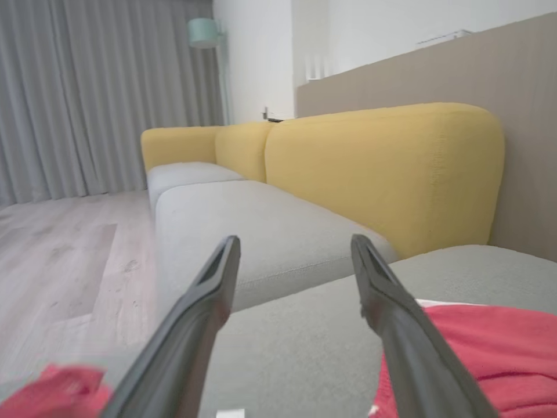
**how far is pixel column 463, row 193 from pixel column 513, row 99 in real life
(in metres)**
0.320 m

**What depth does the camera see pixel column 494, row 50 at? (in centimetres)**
77.7 cm

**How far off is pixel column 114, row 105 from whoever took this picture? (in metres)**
3.080 m

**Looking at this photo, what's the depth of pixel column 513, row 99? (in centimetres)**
74.4 cm

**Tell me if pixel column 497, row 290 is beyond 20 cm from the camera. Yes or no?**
yes

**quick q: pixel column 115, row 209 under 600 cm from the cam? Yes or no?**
yes

